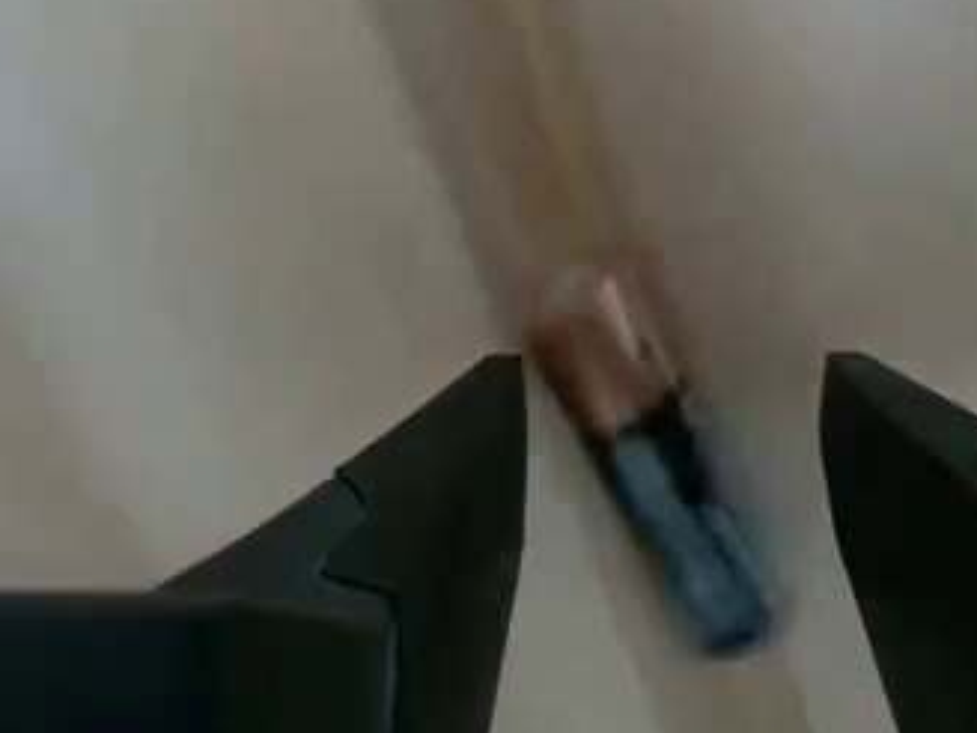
**Question:** How would you describe where the copper-topped battery @ 641,451 is, relative to the fingers, on all three gripper axes (m)? Positive means right and down and forward.
**Answer:** (-0.003, +0.012, +0.007)

